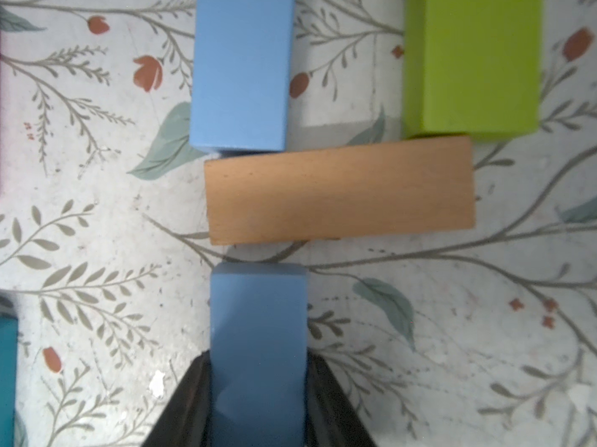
If the plain tan block at (391, 187) were pushed sideways toward the image's nearest edge, would it go left or right? Return JSON. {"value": "right"}
Sweeping the gripper from the image's left edge toward its right edge, which object does it meet first, the plain tan block at (391, 187) or the blue block at (258, 298)? Return JSON. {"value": "the blue block"}
